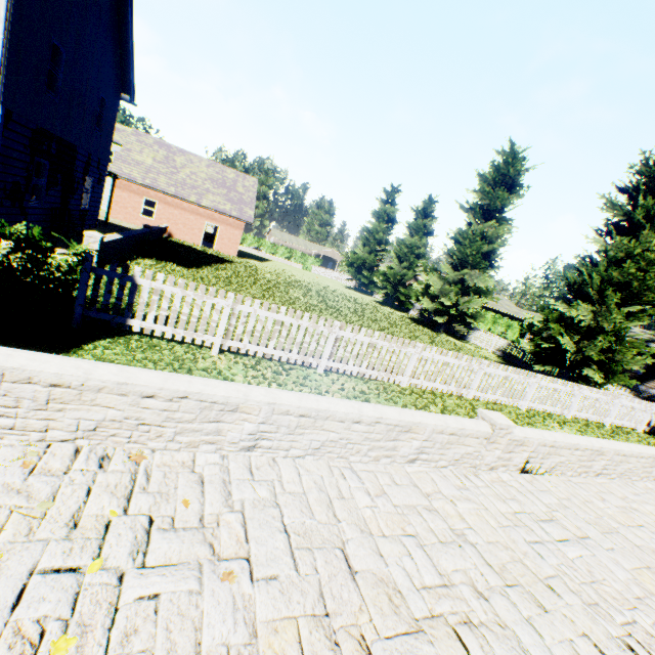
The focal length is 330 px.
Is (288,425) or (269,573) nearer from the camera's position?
(269,573)

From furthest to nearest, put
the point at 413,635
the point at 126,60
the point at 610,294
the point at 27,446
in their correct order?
the point at 126,60, the point at 610,294, the point at 27,446, the point at 413,635

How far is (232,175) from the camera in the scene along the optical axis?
1265 inches

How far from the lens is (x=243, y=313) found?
22.6 ft

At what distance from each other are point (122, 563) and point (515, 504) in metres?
5.11

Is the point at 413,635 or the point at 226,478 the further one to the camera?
the point at 226,478

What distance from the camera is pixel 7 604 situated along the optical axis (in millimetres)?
1967

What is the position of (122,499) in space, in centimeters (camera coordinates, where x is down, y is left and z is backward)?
(151, 180, -287)

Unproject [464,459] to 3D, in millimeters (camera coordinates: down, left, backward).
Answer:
(2149, -2233, -5352)

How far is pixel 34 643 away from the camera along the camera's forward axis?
1847 millimetres

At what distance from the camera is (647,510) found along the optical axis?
248 inches

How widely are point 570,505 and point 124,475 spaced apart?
21.8ft

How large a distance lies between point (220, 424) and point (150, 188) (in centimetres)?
2873

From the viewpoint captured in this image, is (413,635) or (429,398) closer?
(413,635)

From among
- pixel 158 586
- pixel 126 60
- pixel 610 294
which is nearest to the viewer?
pixel 158 586

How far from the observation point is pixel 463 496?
4.66 metres

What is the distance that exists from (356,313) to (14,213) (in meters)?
14.7

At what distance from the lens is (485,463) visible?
18.0 ft

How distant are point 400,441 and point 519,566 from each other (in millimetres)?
1851

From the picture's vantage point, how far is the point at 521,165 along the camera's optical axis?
855 inches

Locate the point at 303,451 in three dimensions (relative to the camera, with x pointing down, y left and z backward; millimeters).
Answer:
(1611, 312, -4242)

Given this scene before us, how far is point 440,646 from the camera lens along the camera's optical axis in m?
2.57

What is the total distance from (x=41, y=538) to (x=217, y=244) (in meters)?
29.7
